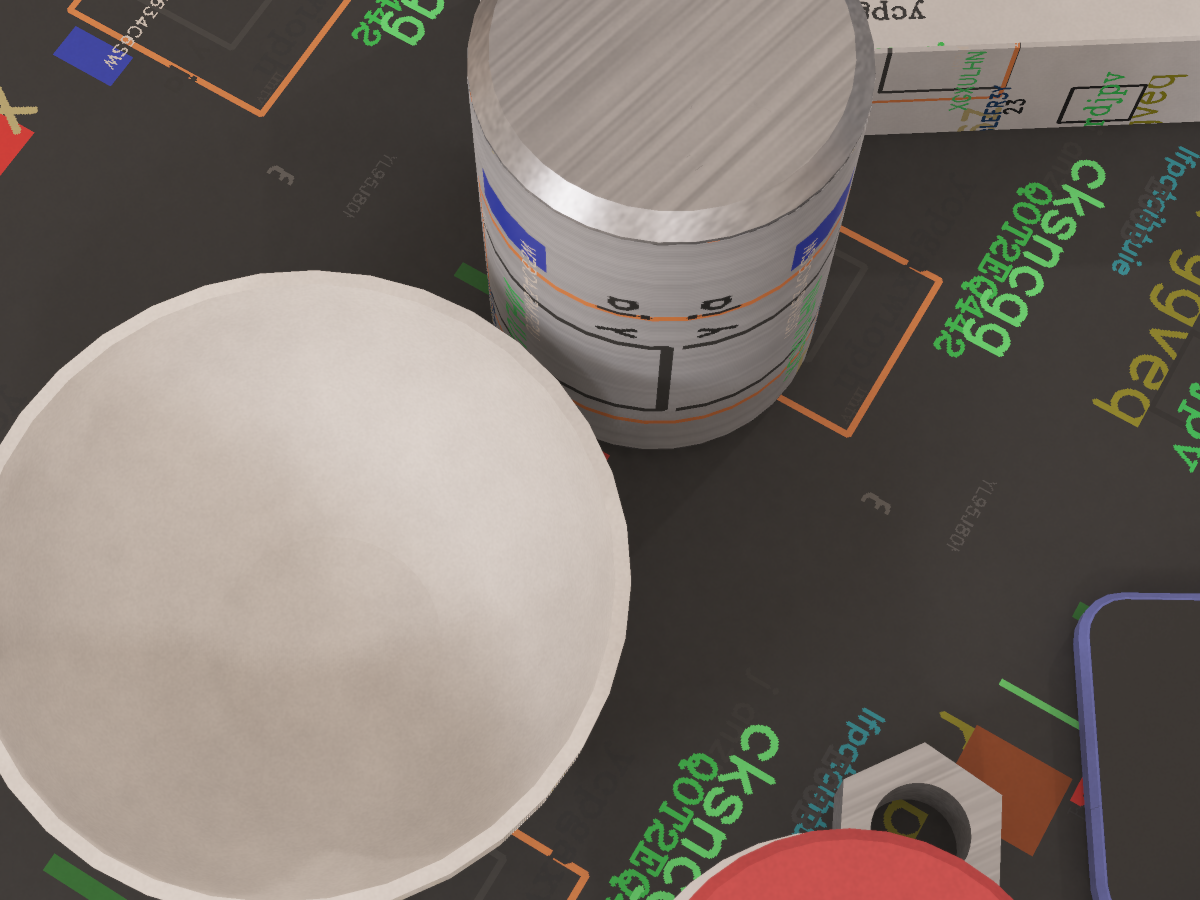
Looking at this photo, what's the depth of the bowl at [302, 592]? No need to be exact. Spell it out.
seventeen inches
The can at [666, 196] is how far from the camera? No need to be exact. Spell it out.
fourteen inches
Pixel [871, 342]: more than 13 inches from the lens or not? Write 1 for yes and 0 for no.
1
camera to pixel [943, 106] distance pls
No need to be exact. Spell it out.
nineteen inches
Work out how far pixel [732, 390] is from the camera's viewpoint. No need to be exact. Spell it out.
seventeen inches
